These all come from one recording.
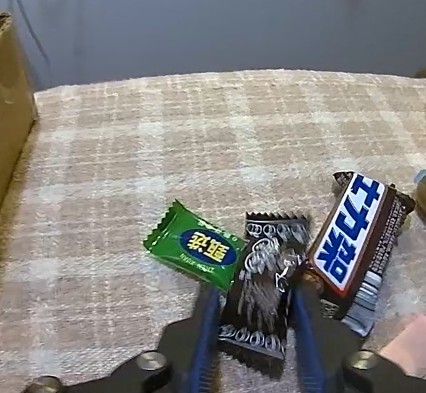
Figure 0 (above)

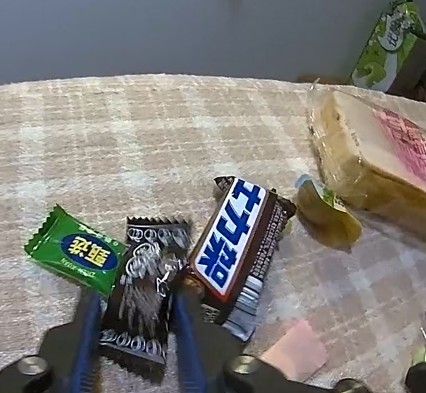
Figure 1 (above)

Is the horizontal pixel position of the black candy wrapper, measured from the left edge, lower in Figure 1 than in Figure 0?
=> yes
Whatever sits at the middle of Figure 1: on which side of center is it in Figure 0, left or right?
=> right
